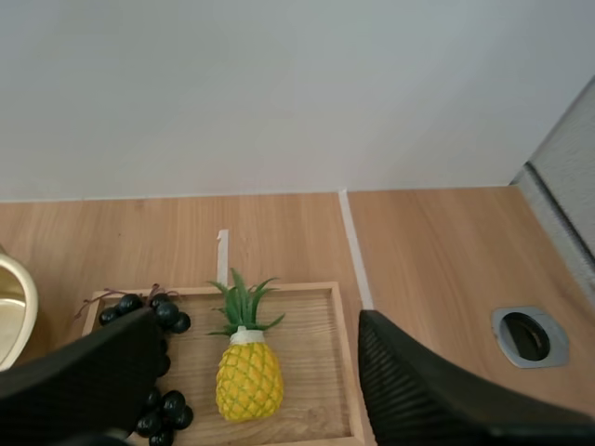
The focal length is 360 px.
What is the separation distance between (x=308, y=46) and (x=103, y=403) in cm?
33.2

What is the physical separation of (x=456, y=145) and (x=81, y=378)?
1.570ft

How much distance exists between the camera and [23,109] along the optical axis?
35.8 cm

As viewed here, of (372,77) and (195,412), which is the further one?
(372,77)

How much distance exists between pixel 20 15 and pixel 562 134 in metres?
0.582

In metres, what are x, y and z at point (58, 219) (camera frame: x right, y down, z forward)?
(-0.308, -0.009, 0.455)

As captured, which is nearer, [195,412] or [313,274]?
[195,412]

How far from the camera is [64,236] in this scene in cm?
44.1

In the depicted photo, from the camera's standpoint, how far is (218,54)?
333 millimetres

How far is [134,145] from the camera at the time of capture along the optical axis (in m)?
0.412

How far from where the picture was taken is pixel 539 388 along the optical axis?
1.203 ft

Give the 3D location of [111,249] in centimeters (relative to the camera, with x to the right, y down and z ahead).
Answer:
(-22.9, 2.8, 43.4)

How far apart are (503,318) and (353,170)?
0.824 feet

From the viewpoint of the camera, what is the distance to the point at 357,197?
506mm

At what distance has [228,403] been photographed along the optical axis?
0.291 m

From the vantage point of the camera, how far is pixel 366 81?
1.223ft

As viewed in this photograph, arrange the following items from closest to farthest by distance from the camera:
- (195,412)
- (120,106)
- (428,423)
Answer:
(428,423) → (195,412) → (120,106)

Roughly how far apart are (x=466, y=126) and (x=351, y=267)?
22.1 cm

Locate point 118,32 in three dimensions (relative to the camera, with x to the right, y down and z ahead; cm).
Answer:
(-15.6, -16.7, 30.8)

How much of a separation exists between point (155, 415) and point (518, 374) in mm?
356

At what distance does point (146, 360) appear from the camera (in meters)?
0.105

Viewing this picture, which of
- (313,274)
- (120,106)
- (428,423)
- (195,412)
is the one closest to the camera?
(428,423)
